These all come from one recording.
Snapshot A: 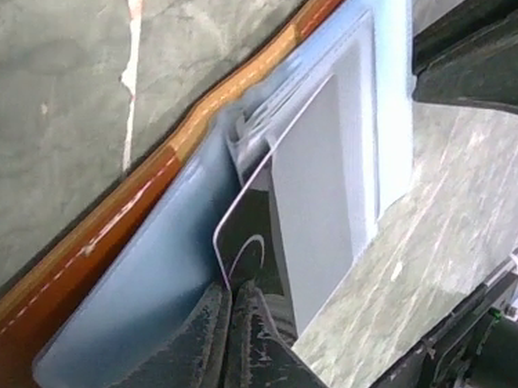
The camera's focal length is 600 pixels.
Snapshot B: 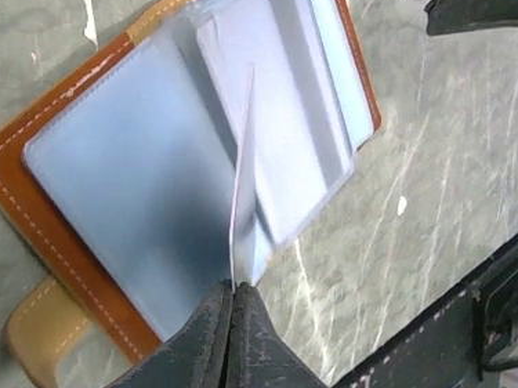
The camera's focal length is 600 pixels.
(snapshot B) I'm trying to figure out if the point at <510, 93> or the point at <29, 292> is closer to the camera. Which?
the point at <29, 292>
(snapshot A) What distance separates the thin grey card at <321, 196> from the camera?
17.1 centimeters
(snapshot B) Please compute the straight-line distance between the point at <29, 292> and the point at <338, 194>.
14.8 centimeters
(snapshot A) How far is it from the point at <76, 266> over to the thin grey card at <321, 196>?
8.0 centimeters
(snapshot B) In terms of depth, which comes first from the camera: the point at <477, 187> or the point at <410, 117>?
the point at <410, 117>
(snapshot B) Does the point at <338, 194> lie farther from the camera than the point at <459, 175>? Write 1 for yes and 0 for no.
0
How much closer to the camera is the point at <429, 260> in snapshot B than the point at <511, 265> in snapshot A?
19.0 centimeters
